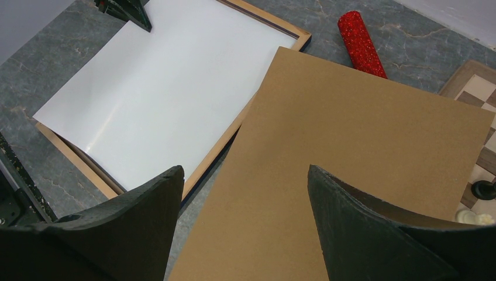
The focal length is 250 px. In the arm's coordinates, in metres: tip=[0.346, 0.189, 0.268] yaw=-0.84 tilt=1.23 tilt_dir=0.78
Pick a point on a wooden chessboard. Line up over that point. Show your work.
Wooden chessboard: at (476, 93)
Going straight down, the gripper lands at: (268, 206)
Offset right in the picture ≈ 0.310 m
Offset up in the picture ≈ 0.152 m
Picture right, in the arm's axes = (cos(yaw), sin(yaw)) = (cos(-0.84), sin(-0.84)) = (0.667, -0.745)
Picture up, in the arm's axes = (-sin(yaw), cos(yaw)) = (0.745, 0.667)
Move = offset right * picture right + offset up * picture up = 0.310 * (0.667, -0.745) + 0.152 * (0.745, 0.667) = (0.320, -0.130) m
New position = tip + move = (0.346, 0.189) + (0.320, -0.130) = (0.666, 0.059) m
Distance to move = sqrt(0.320^2 + (-0.130)^2) = 0.345 m
Already lined up (within 0.02 m)? 0.345 >= 0.02, so no
